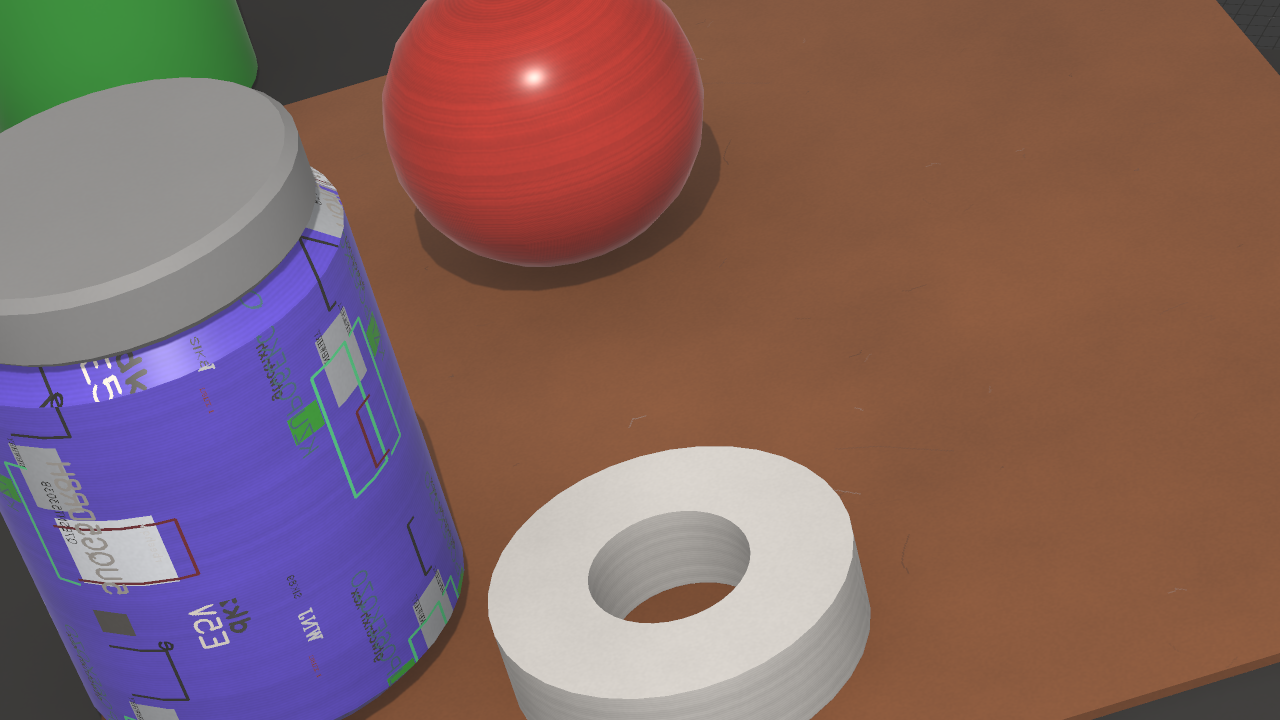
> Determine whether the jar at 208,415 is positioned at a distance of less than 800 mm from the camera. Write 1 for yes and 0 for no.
1
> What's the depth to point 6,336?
The camera depth at point 6,336 is 458 mm.
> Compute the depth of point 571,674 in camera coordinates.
The camera depth at point 571,674 is 485 mm.
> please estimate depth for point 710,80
Point 710,80 is at a depth of 686 mm.
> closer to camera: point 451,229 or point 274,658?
Looking at point 451,229 and point 274,658, the camera sits closer to point 274,658.
